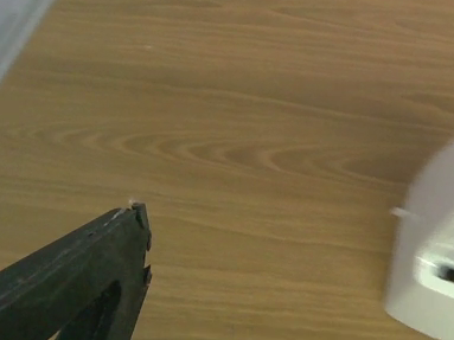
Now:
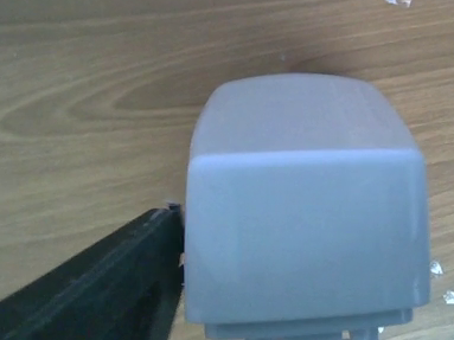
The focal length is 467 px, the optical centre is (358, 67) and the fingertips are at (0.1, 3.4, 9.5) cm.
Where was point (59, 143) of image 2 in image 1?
[303, 180]
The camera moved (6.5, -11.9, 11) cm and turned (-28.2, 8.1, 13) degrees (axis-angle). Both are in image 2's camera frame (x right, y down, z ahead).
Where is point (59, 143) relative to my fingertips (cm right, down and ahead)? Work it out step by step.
Same point in image 1: (303, 180)
Lens distortion: small
Corrected for the turn = (303, 180) rotated by (28.2, -8.1, -13) degrees = (235, -35)
Shift in y = -35 - 143 = -178 px
Pixels from centre = -35 - 67 = -102 px
Depth = (focal length · move down - pixels from centre · move ahead) / shift = (467 · (-11.9) - (-102) · 11) / (-178) = (-5557.3 - (-1122)) / (-178) = -4435.3 / (-178) = 24.9 cm
Right of the camera ≈ -16.1 cm
Down from the camera ≈ 4.1 cm
From the fingertips = (right, down, depth) - fingertips = (-16.1, 4.1, 24.9) - (0.1, 3.4, 9.5) = (-16.2, 0.7, 15.4) cm
Between the fingers? no
